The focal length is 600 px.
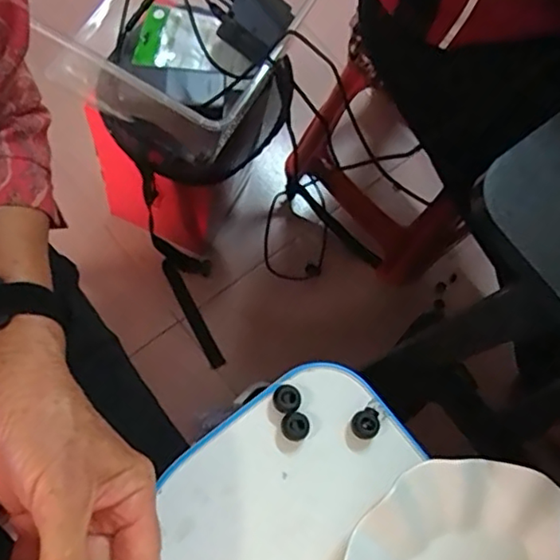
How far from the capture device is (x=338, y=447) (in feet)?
1.25

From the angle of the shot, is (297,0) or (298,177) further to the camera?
(298,177)

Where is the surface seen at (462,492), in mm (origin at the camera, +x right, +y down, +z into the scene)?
(112, 131, 368)

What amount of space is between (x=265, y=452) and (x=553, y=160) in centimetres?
24.2

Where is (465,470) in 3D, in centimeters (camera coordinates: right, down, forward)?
(11.3, 11.6, 36.6)

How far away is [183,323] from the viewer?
1.06m

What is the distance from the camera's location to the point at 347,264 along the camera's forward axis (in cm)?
115.1

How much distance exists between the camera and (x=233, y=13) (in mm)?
806

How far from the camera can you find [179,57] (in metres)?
0.84

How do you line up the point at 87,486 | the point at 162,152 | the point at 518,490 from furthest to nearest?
the point at 162,152, the point at 518,490, the point at 87,486

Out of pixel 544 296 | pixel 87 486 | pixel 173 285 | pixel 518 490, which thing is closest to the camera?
pixel 87 486

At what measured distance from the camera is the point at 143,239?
1.08 meters

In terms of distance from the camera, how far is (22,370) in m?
0.29

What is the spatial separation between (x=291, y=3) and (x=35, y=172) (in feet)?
1.93

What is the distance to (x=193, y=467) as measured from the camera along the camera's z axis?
14.18 inches

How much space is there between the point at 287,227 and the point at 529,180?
2.732 feet

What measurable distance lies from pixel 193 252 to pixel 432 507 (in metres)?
0.77

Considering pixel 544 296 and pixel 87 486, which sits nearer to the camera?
pixel 87 486

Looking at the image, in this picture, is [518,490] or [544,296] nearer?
[544,296]

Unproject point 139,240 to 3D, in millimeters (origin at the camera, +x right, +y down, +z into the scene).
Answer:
(-258, -73, 1085)

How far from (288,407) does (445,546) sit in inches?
5.02

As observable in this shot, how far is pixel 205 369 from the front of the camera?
1.03 meters

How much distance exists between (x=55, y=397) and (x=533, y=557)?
30.2 centimetres
